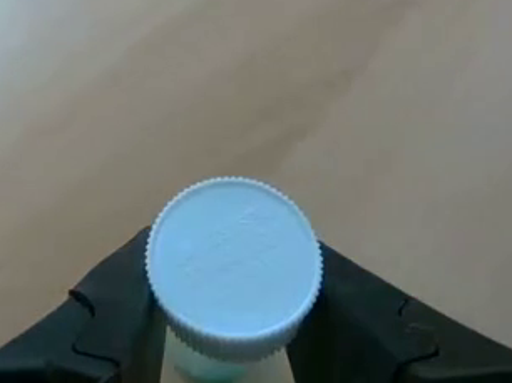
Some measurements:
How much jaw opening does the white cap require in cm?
2.6 centimeters.
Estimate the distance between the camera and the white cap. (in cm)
8.0 centimeters.
